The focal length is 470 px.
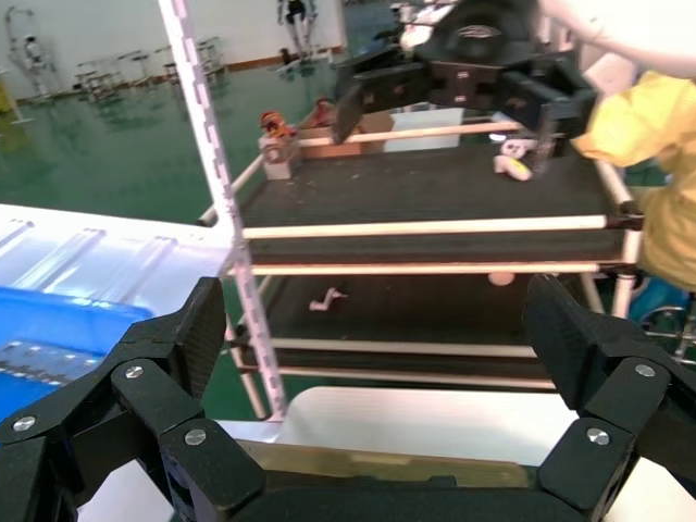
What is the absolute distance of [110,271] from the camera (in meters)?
0.618

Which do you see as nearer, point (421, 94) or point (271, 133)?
point (421, 94)

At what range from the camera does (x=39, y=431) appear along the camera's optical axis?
0.089 m

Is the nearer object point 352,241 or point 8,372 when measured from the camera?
point 8,372

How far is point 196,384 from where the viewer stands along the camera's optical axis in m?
0.126

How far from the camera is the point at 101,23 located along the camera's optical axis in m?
5.747

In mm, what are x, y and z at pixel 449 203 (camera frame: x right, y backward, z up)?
(280, -1310, 157)

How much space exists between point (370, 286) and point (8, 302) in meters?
1.290

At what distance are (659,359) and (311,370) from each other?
1.367 metres

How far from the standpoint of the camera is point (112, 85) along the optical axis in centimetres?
614.4

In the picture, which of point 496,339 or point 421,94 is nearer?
point 421,94

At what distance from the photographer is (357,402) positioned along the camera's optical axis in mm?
768

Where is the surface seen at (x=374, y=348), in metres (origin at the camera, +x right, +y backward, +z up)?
(0.080, -1.426, -0.264)

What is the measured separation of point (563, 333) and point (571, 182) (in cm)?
134.7

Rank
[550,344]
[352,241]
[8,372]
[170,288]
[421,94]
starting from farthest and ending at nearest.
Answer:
[352,241]
[170,288]
[8,372]
[421,94]
[550,344]

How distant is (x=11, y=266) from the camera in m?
0.614

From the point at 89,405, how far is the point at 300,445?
2.138 feet

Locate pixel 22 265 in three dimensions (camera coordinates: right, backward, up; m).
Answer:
(-0.430, -0.618, -0.007)

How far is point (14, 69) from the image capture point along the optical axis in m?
5.942

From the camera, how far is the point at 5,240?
0.662 meters

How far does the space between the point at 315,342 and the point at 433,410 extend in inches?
29.02

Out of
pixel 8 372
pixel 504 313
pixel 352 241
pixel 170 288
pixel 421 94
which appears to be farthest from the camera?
pixel 504 313

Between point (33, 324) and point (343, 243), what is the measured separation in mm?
807
